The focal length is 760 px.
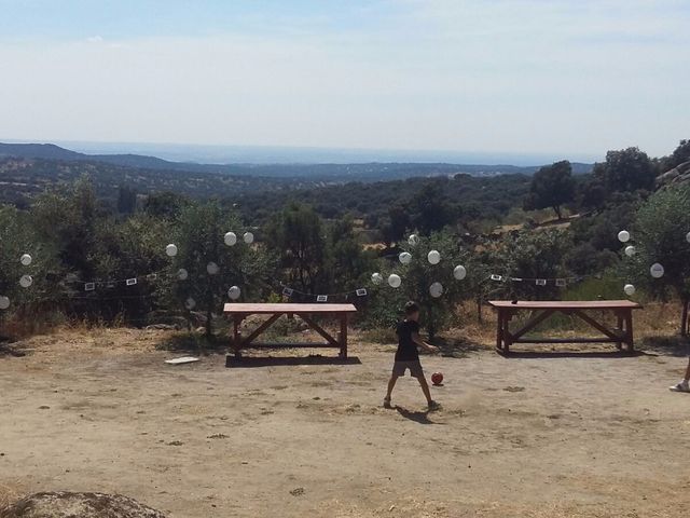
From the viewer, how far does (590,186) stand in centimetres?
5256

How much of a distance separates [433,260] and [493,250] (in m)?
13.6

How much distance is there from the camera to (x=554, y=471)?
287 inches

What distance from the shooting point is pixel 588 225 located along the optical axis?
39.1 metres

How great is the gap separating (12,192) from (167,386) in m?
58.3

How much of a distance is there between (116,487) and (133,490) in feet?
0.51

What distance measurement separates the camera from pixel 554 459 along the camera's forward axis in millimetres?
7684

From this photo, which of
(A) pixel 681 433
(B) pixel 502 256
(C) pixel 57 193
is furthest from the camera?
(B) pixel 502 256

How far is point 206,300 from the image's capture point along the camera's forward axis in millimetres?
14711

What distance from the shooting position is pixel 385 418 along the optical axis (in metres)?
9.15

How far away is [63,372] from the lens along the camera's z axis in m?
11.7

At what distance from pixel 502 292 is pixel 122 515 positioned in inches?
776

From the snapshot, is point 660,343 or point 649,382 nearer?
point 649,382

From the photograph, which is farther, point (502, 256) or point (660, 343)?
point (502, 256)

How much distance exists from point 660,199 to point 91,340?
11.5 metres

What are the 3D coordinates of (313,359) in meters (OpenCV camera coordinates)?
(-0.54, 1.72, 12.98)

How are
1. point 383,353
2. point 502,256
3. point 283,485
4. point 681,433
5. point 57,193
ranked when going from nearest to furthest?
point 283,485
point 681,433
point 383,353
point 57,193
point 502,256

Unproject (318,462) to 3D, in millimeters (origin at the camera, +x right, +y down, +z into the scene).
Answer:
(-257, 1980, 7418)

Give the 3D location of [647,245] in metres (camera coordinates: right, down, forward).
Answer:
(6.00, -0.27, 15.12)

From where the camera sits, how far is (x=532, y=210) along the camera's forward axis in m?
56.3

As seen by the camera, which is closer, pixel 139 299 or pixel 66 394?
pixel 66 394

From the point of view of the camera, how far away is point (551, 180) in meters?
56.3

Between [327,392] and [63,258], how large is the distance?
436 inches
